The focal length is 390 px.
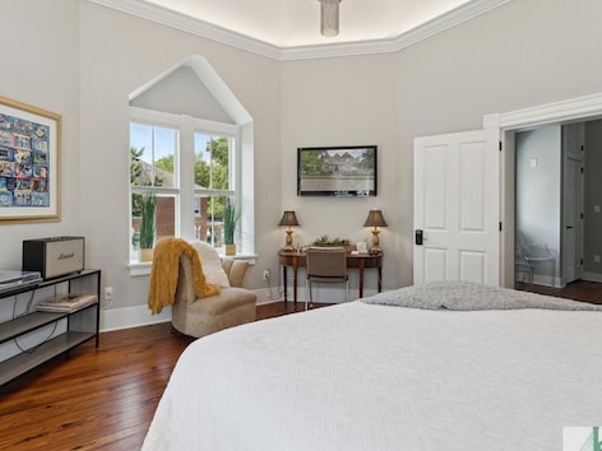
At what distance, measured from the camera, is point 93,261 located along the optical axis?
350 cm

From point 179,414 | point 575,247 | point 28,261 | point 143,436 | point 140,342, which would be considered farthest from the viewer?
point 575,247

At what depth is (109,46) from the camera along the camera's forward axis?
3508 millimetres

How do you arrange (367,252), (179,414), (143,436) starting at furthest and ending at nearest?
(367,252) → (143,436) → (179,414)

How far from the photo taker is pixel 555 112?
10.6 ft

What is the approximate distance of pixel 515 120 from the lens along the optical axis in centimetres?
349

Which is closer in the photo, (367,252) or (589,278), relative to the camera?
(367,252)

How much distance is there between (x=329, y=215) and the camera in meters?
4.74

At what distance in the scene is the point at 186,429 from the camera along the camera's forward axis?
113 cm

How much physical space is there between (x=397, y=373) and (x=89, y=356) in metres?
2.75

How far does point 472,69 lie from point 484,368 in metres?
3.45

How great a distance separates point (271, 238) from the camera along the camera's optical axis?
187 inches

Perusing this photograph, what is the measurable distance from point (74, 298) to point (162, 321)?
1089mm

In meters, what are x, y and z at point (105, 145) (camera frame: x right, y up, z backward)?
(-1.81, 0.74, -3.53)

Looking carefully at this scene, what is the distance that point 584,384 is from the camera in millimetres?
1060

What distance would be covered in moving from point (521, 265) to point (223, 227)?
4164mm

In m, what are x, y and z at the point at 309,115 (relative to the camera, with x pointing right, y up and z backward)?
(0.09, 1.34, -4.73)

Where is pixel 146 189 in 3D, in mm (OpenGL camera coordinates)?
(-1602, 378, -3993)

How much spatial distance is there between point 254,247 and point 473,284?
113 inches

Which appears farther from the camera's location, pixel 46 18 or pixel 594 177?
pixel 594 177

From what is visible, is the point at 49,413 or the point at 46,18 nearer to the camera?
the point at 49,413

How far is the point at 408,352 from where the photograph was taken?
1.28 m

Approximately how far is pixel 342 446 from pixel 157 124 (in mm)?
3915
